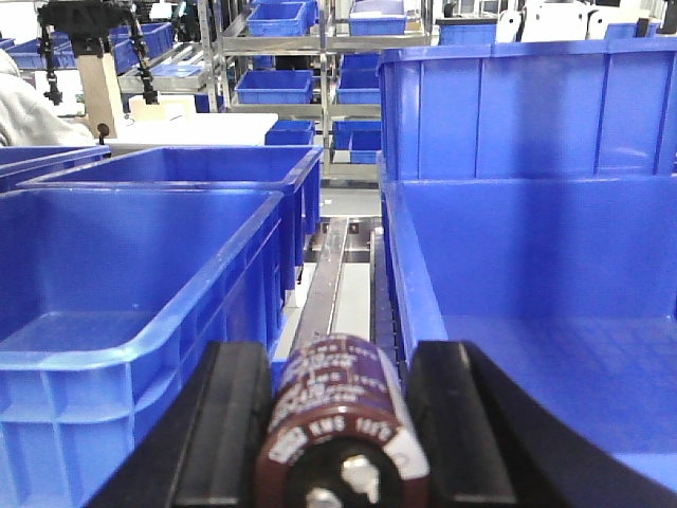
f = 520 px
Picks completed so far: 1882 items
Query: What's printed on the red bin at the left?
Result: The bin at the left is blue, not red, and I see no print on it.
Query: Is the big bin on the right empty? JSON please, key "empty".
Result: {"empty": true}
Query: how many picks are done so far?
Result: 1882 items
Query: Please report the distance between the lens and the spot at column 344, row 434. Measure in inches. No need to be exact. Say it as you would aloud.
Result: three inches
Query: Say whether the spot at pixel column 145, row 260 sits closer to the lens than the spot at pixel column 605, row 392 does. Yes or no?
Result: no
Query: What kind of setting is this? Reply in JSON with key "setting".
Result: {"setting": "indoor workspace with plastic bins and metal racks"}
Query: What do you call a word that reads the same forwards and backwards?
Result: A word that reads the same both ways is called a palindrome.
